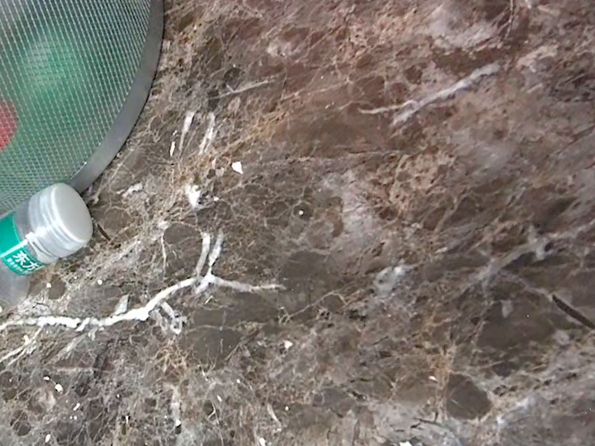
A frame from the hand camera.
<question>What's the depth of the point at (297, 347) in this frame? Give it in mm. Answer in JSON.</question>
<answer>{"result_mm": 268}</answer>
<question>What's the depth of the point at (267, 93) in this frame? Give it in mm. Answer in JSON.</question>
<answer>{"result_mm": 314}</answer>
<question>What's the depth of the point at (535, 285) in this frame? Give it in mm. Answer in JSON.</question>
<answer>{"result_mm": 238}</answer>
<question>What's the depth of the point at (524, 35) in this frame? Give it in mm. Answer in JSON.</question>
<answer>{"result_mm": 267}</answer>
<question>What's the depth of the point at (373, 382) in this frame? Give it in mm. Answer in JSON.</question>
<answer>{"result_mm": 251}</answer>
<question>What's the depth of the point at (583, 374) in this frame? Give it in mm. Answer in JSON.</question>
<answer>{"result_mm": 224}</answer>
